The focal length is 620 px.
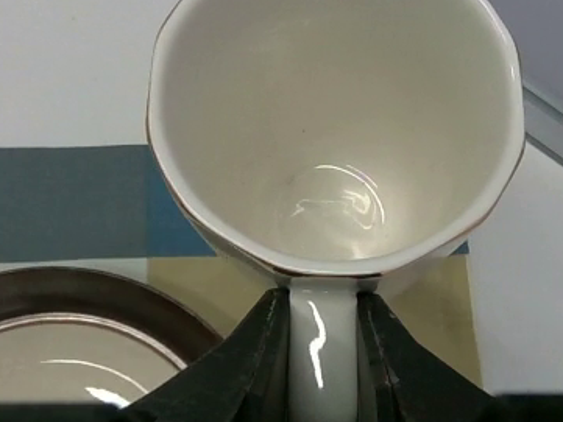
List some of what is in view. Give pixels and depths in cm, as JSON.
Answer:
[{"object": "cup", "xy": [336, 111], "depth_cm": 17.3}]

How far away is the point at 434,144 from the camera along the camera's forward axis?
0.159m

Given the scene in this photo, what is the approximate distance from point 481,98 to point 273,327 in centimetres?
7.3

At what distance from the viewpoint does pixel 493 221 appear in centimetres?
36.8

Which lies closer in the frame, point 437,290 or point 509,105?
point 509,105

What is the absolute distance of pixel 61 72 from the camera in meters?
0.375

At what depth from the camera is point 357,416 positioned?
0.407ft

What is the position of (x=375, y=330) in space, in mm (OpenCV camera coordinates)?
(17, 22, 110)

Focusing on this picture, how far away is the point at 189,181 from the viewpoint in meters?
0.133

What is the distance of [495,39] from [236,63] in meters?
0.061

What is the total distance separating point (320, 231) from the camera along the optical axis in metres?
0.181

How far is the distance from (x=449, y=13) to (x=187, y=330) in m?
0.217

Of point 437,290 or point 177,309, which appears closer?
point 177,309

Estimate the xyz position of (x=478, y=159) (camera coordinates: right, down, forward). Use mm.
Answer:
(46, -12, 141)

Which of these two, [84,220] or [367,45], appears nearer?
[367,45]

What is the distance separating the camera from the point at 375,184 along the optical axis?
7.15 inches

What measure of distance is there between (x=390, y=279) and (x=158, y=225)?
0.768 ft

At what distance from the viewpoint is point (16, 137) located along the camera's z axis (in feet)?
1.181
